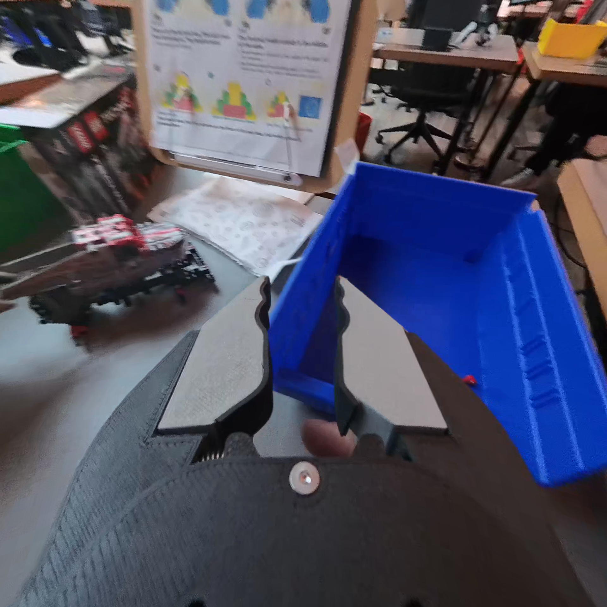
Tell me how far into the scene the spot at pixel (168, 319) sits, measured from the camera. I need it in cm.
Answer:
30.1 cm
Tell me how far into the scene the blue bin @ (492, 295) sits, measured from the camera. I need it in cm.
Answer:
29.8 cm
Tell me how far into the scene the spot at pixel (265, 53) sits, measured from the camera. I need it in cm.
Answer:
33.1 cm
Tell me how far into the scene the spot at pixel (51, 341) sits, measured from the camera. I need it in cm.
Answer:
28.0 cm
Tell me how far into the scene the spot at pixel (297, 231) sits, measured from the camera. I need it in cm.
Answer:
38.2 cm
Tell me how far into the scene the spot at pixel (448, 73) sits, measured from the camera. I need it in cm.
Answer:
134.0 cm
